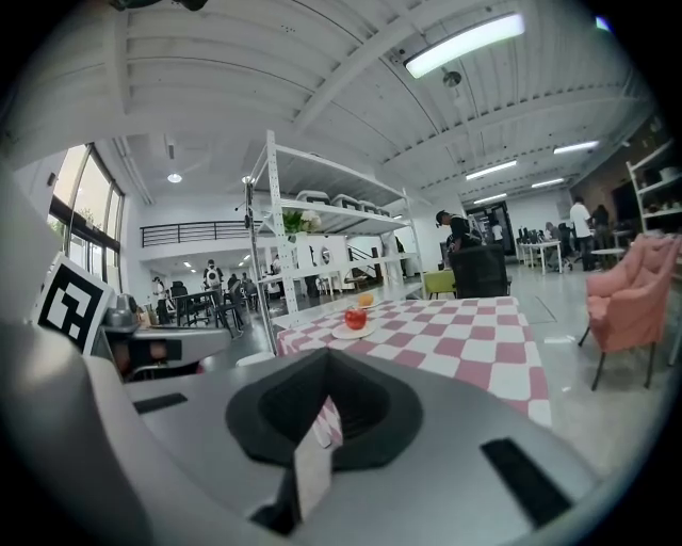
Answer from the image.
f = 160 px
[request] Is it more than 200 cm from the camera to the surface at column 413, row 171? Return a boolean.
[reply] true
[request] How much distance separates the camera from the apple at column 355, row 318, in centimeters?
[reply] 53.0 cm
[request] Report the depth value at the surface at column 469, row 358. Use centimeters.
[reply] 24.7 cm
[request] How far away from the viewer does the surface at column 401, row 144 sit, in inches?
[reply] 87.6 in
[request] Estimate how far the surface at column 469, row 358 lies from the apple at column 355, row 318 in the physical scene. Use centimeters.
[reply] 35.0 cm
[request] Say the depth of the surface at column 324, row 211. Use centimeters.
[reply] 105.9 cm
